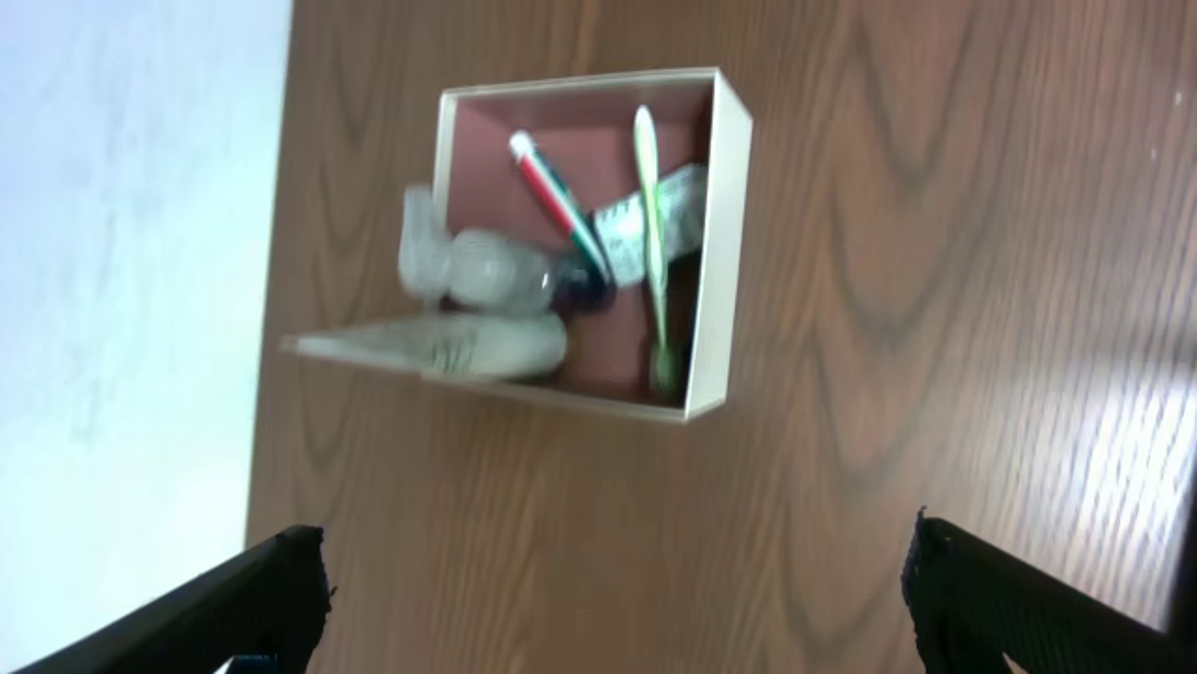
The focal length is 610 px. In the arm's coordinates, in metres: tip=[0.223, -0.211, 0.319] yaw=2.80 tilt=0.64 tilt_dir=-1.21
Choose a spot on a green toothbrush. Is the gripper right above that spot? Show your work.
Green toothbrush: at (663, 367)
Going straight down, the gripper lands at: (820, 400)
Gap right in the image ~ -0.100 m
Gap up in the image ~ 0.020 m
Image right, in the arm's axes = (cos(yaw), sin(yaw)) = (cos(2.80), sin(2.80)) = (-0.942, 0.335)
Image up, in the arm's axes = (-sin(yaw), cos(yaw)) = (-0.335, -0.942)
Move = gap right * image right + gap up * image up = -0.100 * (-0.942, 0.335) + 0.020 * (-0.335, -0.942) = (0.088, -0.052) m
Goal = tip + move = (0.223, -0.211) + (0.088, -0.052) = (0.311, -0.263) m
Length of the move = sqrt(0.088**2 + (-0.052)**2) = 0.102 m
Lined up (within 0.02 m)? 0.102 >= 0.02, so no
